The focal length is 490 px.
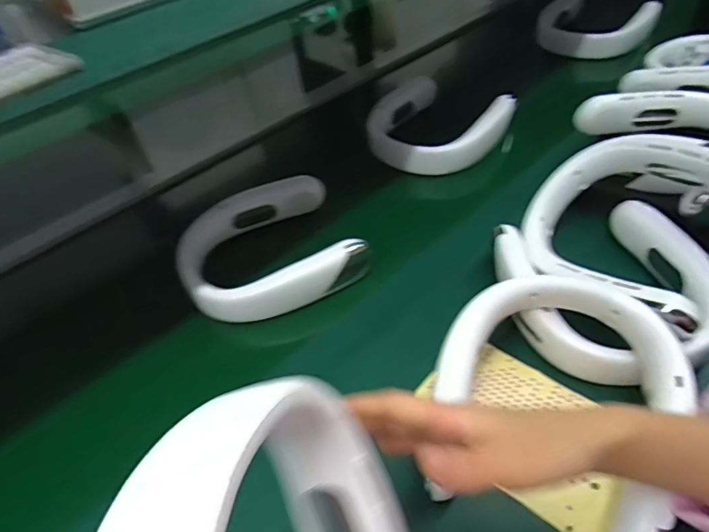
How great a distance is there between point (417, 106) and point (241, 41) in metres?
1.073

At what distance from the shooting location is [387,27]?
2.212 m

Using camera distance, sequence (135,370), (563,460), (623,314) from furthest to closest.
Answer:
(135,370), (623,314), (563,460)

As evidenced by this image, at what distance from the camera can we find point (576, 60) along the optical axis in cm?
95.2

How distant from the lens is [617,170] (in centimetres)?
53.7

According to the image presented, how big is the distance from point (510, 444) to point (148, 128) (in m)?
1.653

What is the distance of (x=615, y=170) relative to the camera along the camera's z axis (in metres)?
0.539

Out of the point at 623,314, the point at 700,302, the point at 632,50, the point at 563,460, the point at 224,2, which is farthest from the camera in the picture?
the point at 224,2

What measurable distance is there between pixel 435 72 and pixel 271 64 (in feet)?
2.143

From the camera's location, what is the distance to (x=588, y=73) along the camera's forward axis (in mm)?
944

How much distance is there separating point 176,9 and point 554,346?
154.5cm

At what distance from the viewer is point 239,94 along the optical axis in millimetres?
1735

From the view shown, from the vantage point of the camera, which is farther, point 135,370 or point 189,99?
point 189,99

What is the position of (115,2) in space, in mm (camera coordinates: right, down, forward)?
(-663, -726, 1438)

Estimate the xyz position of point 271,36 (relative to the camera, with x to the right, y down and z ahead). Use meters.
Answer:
(-0.273, -0.751, 1.690)

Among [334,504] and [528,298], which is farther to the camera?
[528,298]

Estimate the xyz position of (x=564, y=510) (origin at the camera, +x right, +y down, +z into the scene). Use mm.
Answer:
(160, 187, 359)

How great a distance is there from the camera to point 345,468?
25.1cm

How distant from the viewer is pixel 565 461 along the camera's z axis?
9.38 inches

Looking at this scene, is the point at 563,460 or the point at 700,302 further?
the point at 700,302

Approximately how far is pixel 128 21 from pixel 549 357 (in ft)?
5.060

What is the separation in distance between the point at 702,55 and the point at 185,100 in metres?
1.427

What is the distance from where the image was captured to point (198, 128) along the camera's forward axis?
1715 millimetres
